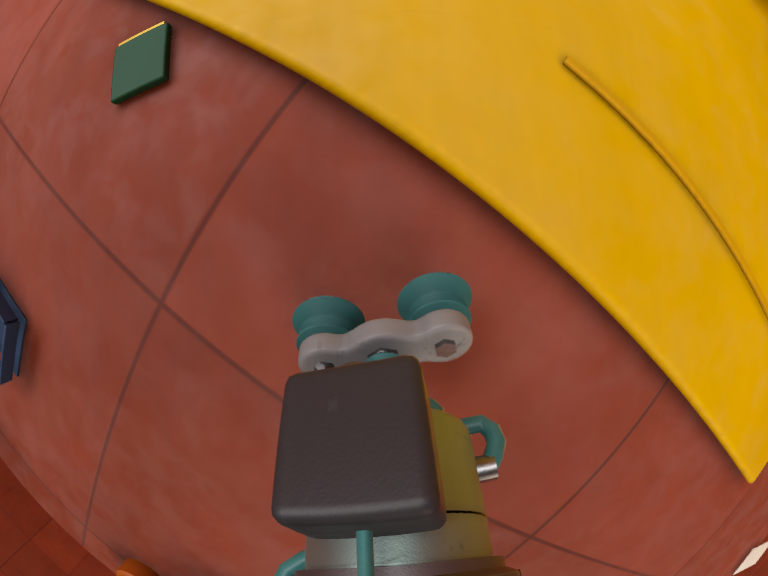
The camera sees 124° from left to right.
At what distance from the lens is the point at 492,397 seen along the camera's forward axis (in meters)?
0.187

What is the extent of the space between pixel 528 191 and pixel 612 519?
0.875ft

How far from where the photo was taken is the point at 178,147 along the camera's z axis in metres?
0.170

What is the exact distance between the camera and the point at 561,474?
19.5 centimetres

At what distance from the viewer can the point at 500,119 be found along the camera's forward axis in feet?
0.495

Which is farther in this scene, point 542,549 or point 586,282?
point 542,549

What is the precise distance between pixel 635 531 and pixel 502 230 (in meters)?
0.298

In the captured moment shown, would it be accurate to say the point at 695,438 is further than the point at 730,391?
Yes

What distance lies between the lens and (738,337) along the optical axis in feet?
0.540

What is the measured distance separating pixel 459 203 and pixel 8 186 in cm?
36.2

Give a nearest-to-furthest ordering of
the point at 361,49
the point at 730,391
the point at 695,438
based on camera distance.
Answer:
the point at 361,49, the point at 730,391, the point at 695,438

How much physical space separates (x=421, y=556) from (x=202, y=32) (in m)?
0.267

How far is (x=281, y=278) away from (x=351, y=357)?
0.069m

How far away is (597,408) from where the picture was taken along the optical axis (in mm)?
189

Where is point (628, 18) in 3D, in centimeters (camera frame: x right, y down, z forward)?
(15.4, -17.0, 13.9)

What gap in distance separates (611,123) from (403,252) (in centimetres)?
13.6

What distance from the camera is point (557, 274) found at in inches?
7.02

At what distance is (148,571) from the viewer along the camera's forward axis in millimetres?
211

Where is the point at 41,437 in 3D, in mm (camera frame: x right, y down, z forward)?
(-322, 141, 200)

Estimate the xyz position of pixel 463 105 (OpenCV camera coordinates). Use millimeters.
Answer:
(38, -87, 150)

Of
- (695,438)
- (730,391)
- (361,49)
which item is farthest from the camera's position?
(695,438)

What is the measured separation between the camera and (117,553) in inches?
8.52
